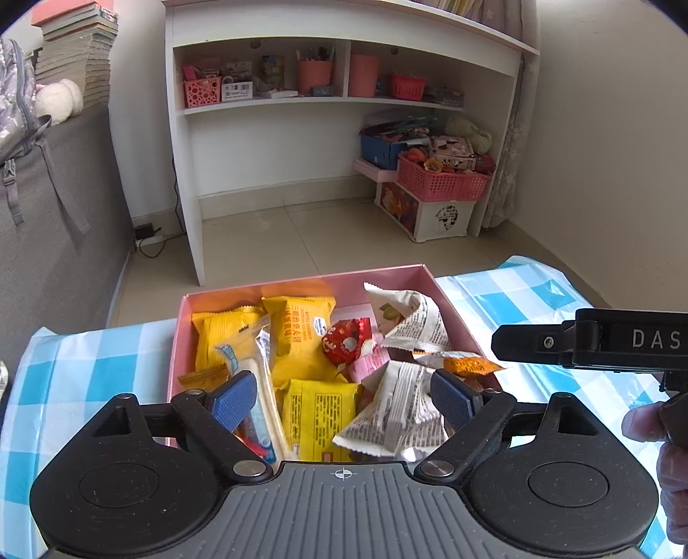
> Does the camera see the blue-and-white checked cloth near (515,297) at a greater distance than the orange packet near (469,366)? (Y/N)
Y
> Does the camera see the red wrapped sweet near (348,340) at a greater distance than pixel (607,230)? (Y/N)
N
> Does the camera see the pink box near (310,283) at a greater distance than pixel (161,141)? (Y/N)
N
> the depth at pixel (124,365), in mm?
265mm
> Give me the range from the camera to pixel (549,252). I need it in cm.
95.2cm
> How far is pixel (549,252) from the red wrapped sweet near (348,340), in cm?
103.0cm
